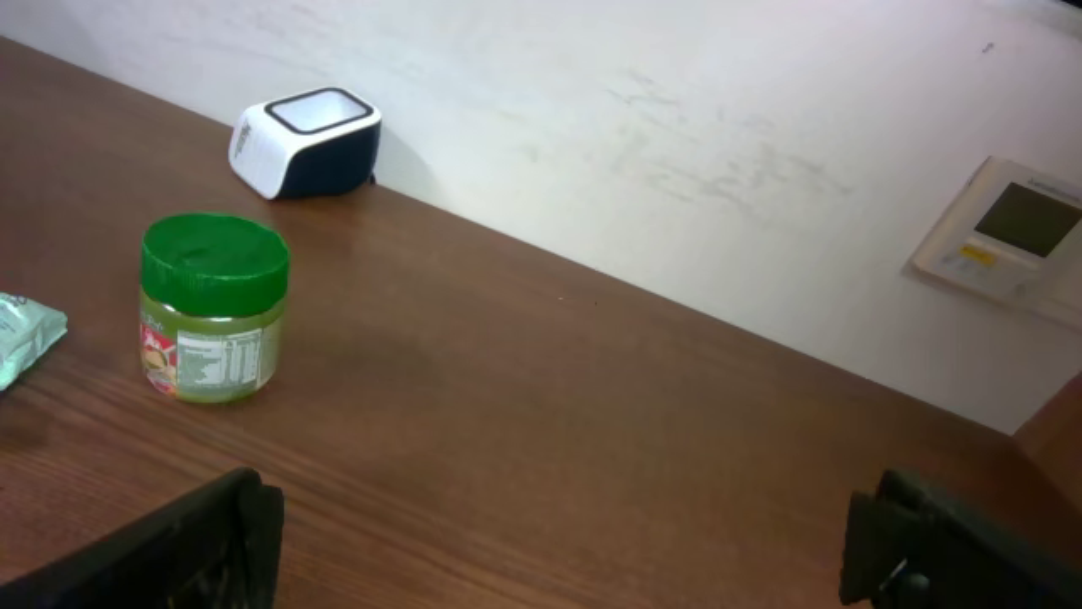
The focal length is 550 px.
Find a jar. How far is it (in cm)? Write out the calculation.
Location: (215, 256)
Opposite edges: (214, 213), (214, 401)
Span in the image = 401 - 213 = 188 px
True span ≈ 10.0 cm
Depth = focal length * true span / span in the image = 550 * 10.0 / 188 = 29.3 cm
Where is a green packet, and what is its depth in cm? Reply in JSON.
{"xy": [31, 323], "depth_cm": 26.7}
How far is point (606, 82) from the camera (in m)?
0.553
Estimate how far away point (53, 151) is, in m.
0.453
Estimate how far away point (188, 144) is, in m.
0.550
